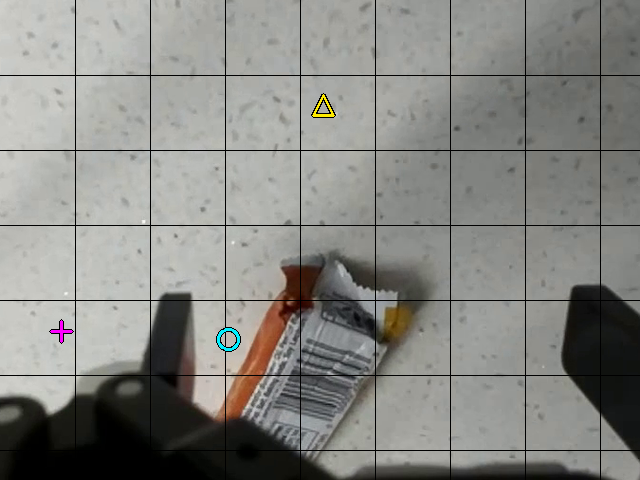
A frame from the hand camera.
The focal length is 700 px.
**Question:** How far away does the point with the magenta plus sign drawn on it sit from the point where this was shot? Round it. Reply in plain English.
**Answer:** Somewhere near 26 centimeters.

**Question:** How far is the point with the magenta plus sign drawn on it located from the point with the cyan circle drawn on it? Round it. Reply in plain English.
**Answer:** I'd say 6 centimeters.

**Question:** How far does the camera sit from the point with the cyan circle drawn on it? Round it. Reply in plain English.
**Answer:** Approximately 26 centimeters.

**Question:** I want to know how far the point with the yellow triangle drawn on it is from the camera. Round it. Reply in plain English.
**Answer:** I'd say 22 centimeters.

